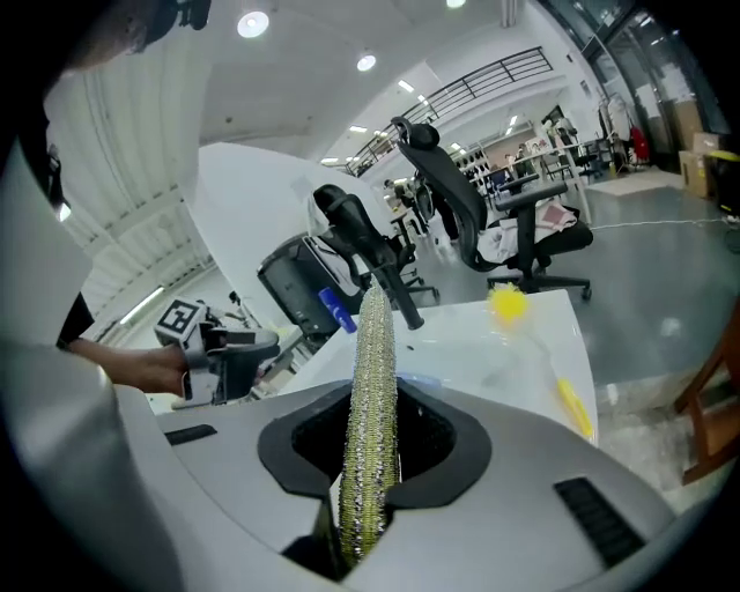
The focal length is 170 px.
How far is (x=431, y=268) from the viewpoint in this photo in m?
2.06

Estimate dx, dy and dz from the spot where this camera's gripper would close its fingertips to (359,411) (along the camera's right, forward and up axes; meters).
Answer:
(-0.002, -0.036, 0.000)

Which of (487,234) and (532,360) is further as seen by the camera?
(487,234)

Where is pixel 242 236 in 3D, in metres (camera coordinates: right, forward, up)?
(-1.501, 1.570, 0.648)

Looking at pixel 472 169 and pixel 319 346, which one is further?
pixel 472 169

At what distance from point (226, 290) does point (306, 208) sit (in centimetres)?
372.5

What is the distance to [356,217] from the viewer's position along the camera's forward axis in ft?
3.54

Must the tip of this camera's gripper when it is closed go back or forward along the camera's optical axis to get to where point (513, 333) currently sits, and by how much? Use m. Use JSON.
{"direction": "forward", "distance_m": 0.159}

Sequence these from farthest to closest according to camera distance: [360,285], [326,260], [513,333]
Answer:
1. [326,260]
2. [360,285]
3. [513,333]

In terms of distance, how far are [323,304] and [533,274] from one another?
61.99 inches

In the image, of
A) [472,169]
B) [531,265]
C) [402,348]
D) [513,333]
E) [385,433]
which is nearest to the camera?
[385,433]

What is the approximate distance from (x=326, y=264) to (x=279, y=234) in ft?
2.79

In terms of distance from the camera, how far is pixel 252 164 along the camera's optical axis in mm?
1909

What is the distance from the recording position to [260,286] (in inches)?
63.96

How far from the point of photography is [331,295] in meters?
0.56

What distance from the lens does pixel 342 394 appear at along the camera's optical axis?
3.05 inches

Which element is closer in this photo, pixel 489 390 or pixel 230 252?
pixel 489 390

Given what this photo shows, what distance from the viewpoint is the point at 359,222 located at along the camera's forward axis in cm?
110.0

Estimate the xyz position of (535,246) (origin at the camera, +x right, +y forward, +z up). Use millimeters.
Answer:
(551, 481, 172)

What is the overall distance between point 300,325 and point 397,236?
1.31 meters

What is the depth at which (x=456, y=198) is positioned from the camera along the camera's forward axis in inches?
24.05

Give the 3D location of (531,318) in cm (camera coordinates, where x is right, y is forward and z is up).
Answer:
(27.9, 26.0, -4.2)

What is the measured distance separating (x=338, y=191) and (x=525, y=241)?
1068 mm

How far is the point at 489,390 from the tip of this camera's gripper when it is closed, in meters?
0.23

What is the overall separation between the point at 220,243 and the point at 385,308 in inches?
84.63

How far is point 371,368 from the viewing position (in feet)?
0.28

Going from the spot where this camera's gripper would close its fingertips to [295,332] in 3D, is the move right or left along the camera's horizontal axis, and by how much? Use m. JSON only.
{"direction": "left", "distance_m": 0.483}
